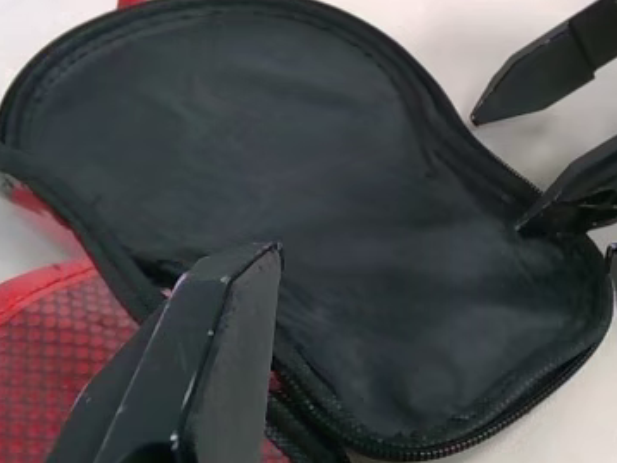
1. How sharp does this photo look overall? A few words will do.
Somewhat soft and slightly blurry
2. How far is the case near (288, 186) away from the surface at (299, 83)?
approx. 6.2 cm
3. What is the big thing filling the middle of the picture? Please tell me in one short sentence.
It is a black fabric case or pouch with a zipper along its edge.
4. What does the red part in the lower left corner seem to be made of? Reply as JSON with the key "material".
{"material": "mesh-textured fabric or plastic"}
